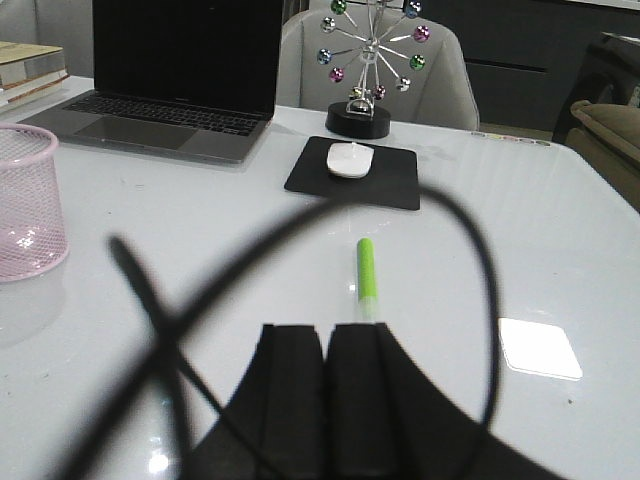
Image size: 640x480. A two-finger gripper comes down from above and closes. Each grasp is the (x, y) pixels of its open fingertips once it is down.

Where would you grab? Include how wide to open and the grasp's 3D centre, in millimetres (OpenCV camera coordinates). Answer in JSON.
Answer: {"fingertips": [[346, 272], [385, 277]], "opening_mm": 35, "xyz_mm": [44, 41, 441]}

